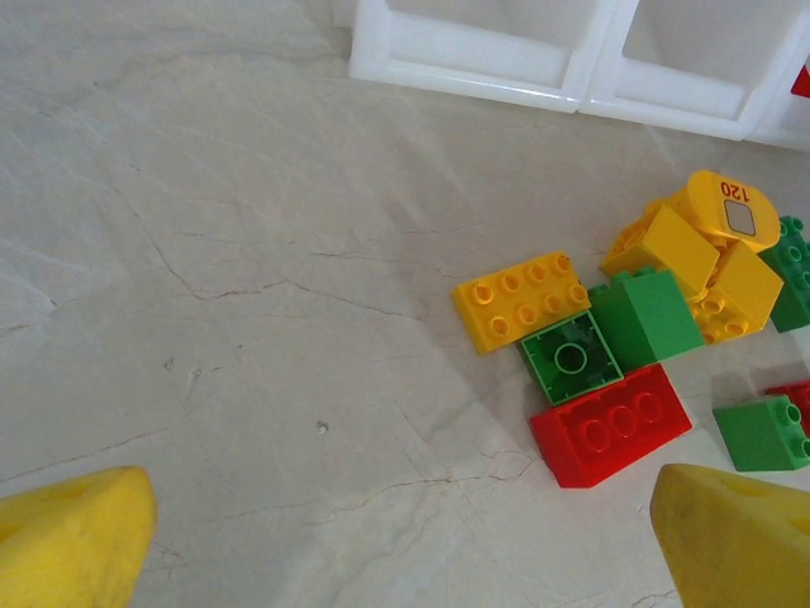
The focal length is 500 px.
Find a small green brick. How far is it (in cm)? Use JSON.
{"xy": [763, 436], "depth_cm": 23.0}
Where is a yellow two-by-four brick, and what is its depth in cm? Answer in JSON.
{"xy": [508, 304], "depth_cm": 22.1}
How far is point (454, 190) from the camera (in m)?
0.25
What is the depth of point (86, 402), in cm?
16.6
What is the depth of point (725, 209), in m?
0.26
